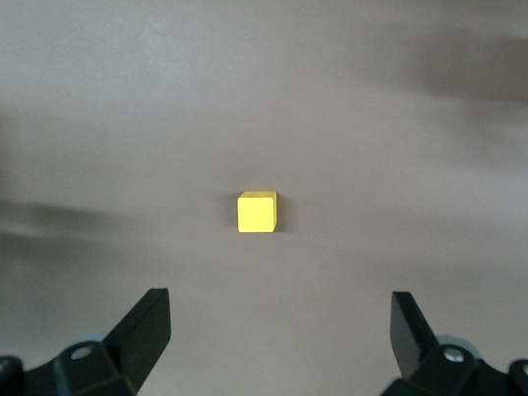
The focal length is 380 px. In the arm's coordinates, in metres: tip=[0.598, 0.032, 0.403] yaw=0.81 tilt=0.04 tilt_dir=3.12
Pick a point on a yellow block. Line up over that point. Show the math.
Yellow block: pixel (255, 205)
Where the gripper would land: (307, 180)
Offset right in the image ≈ -0.071 m
Offset up in the image ≈ -0.028 m
Image right, in the arm's axes = (cos(yaw), sin(yaw)) = (cos(0.81), sin(0.81)) = (0.689, 0.724)
Image up, in the arm's axes = (-sin(yaw), cos(yaw)) = (-0.724, 0.689)
Move = offset right × image right + offset up × image up = -0.071 × (0.689, 0.724) + (-0.028) × (-0.724, 0.689) = (-0.029, -0.071) m
Target = tip + move = (0.598, 0.032) + (-0.029, -0.071) = (0.569, -0.039) m
Distance to move = √((-0.029)² + (-0.071)²) = 0.077 m
Already lined up (within 0.02 m)? 0.077 ≥ 0.02, so no
